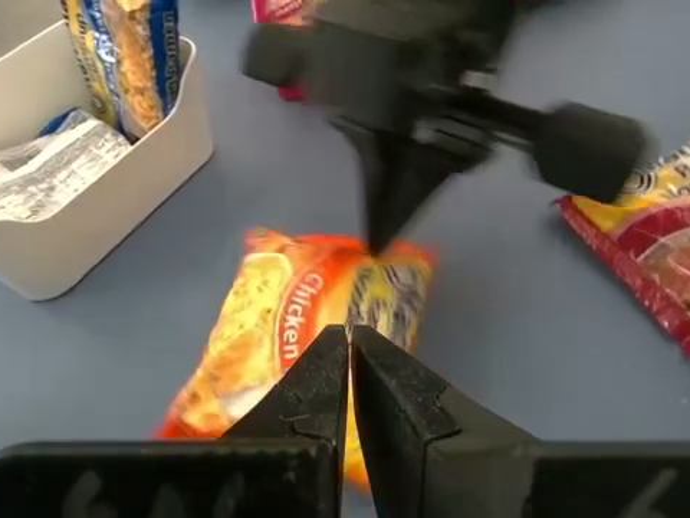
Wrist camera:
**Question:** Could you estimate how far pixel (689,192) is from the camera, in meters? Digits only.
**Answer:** 0.258

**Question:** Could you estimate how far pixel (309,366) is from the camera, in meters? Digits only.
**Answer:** 0.081

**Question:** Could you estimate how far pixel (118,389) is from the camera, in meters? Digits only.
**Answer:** 0.248

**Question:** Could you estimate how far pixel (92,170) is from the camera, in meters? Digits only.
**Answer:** 0.308

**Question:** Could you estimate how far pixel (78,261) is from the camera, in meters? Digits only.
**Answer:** 0.283

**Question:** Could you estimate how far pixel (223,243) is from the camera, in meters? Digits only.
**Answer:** 0.305

